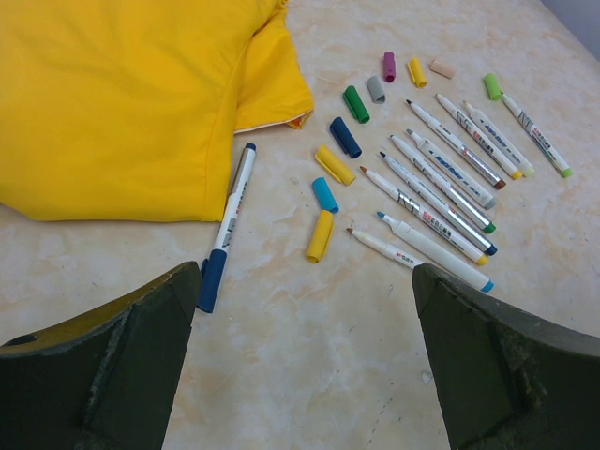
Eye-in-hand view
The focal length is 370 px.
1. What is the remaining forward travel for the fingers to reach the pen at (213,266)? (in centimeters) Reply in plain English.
Along the tool axis, the pen at (213,266) sits beyond the tool tip by 5.1 cm.
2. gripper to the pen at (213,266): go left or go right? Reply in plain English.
To line up with the pen at (213,266), the gripper must shift left.
